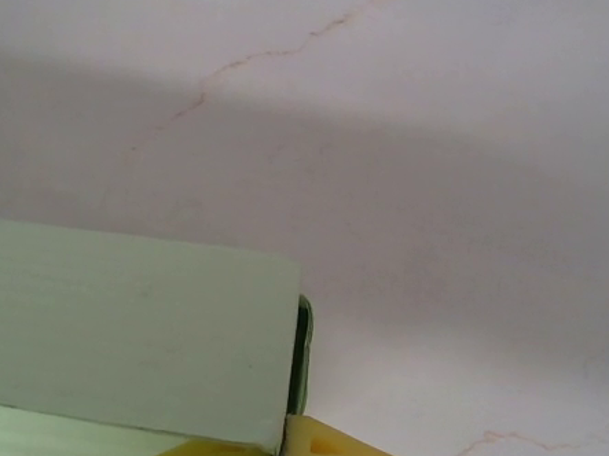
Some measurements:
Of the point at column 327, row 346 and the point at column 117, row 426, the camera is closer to the point at column 117, row 426.
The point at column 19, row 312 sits 0.082 metres from the camera.
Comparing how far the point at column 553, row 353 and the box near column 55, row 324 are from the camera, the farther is the point at column 553, row 353.
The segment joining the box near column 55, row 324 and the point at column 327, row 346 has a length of 0.126 metres.
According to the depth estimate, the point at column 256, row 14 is 0.217 metres from the camera.
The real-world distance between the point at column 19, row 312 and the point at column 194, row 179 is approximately 0.127 metres.
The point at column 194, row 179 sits 0.205 metres from the camera.
